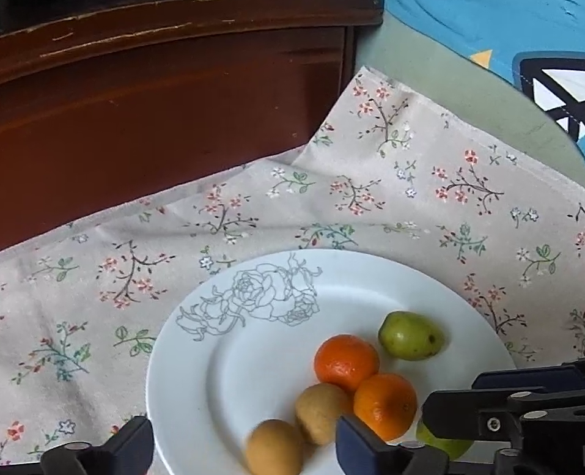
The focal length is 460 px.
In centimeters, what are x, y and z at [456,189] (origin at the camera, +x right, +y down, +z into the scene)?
(13.3, -4.2, 35.2)

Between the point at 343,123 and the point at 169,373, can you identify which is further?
the point at 343,123

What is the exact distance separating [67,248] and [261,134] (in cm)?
18.7

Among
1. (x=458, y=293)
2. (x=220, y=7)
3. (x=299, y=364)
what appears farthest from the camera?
(x=458, y=293)

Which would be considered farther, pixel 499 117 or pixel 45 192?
pixel 499 117

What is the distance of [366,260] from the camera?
30.7cm

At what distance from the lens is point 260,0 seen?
30.1cm

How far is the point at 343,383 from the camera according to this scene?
0.701ft

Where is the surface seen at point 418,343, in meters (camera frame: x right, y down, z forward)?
(0.069, 0.055, 0.235)

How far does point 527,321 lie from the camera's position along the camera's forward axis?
0.955 feet

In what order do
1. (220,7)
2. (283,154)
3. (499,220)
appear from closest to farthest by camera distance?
1. (220,7)
2. (499,220)
3. (283,154)

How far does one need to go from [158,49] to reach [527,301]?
1.038 feet

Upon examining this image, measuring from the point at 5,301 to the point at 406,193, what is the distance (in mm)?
328

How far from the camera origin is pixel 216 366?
0.767 ft

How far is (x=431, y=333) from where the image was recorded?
0.238 metres

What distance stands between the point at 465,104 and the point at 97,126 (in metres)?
0.278

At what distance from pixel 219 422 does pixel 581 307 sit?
0.851 feet

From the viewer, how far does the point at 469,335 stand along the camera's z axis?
0.260 m

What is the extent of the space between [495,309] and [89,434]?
0.271 metres

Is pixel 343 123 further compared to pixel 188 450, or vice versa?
pixel 343 123

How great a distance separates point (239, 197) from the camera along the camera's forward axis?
0.374 metres

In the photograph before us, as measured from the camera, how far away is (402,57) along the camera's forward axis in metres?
0.378

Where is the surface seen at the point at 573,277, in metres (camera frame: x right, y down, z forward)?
(0.206, 0.020, 0.288)
